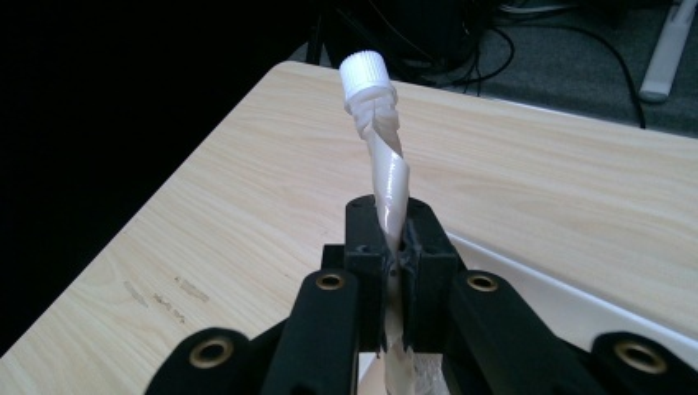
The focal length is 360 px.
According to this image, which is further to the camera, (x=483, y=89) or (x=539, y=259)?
(x=483, y=89)

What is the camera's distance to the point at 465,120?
35.9 cm

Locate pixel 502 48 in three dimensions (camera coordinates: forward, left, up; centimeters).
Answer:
(139.1, -60.4, 58.2)

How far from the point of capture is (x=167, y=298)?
0.338m

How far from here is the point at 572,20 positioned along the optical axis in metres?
1.377

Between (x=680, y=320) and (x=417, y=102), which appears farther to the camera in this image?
(x=417, y=102)

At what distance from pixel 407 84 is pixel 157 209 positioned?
1.050 feet

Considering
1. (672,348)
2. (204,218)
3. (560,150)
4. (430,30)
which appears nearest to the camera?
(672,348)

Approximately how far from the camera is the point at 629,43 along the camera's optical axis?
1245mm

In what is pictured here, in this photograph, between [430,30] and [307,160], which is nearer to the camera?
[307,160]

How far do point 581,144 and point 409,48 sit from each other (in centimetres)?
111.3

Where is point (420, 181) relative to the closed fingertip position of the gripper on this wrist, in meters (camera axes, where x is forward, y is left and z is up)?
(0.223, -0.059, 0.021)

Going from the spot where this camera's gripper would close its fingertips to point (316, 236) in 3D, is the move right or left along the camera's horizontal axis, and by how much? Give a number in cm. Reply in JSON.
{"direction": "left", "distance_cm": 3.8}

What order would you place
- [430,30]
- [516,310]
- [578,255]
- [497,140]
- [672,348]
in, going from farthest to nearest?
[430,30]
[497,140]
[578,255]
[672,348]
[516,310]

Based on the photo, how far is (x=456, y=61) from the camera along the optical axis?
4.440 feet

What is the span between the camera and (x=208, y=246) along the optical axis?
359 millimetres

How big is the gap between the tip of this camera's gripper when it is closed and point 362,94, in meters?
0.042

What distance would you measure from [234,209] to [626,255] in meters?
0.342

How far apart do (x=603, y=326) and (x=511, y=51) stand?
1.387 metres

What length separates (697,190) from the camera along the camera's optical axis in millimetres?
266

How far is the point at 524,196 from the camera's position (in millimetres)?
300

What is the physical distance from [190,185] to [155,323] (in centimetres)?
15.7

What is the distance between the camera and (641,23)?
1.279 metres

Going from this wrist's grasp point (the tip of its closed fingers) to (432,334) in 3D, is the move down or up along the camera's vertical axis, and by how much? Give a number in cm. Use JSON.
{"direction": "down", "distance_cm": 2.4}

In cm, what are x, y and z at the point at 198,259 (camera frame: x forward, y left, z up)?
(35.4, 14.9, -6.1)

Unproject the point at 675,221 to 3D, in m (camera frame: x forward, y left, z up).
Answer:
(0.258, -0.238, -0.018)

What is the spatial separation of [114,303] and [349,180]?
10.34 inches
